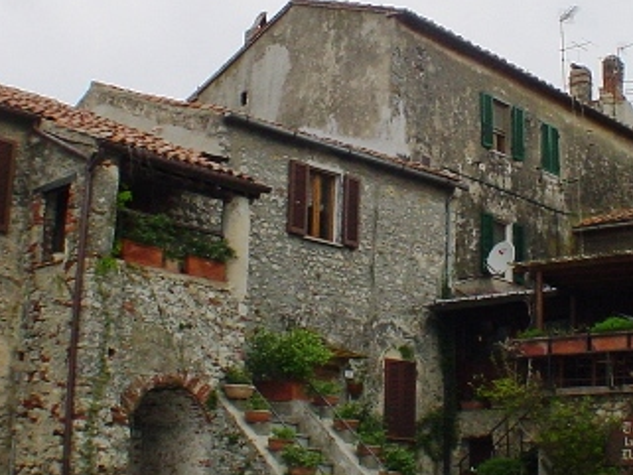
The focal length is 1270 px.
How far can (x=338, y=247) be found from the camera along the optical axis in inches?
971

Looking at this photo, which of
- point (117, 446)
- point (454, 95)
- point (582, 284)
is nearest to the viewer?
point (117, 446)

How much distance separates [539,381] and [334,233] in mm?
5536

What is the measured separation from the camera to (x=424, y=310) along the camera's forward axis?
25.9m

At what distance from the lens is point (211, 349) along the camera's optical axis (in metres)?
20.0

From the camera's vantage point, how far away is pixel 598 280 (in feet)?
72.6

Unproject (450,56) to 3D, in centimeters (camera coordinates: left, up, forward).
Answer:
(-304, 411, 2847)

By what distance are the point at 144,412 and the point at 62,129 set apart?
4.70 metres

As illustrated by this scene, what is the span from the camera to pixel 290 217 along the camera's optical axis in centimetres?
2391

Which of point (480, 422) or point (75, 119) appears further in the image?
point (480, 422)

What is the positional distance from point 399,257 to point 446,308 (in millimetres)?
1435

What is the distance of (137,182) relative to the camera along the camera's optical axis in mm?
21255

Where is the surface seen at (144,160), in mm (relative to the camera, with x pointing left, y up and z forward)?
(2642, 1195, 19770)

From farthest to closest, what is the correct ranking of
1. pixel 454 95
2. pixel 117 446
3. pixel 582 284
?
1. pixel 454 95
2. pixel 582 284
3. pixel 117 446

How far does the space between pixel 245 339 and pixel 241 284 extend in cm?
153

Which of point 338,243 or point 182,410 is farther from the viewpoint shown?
point 338,243

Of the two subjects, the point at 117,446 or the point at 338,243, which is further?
the point at 338,243

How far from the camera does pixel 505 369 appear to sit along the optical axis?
2469 centimetres

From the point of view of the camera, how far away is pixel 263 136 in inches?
940

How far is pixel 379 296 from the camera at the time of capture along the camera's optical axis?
25160 millimetres

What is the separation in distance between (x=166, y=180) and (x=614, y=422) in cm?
820

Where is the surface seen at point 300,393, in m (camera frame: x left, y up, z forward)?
(0.25, -2.54, 20.93)

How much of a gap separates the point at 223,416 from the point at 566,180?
14414mm
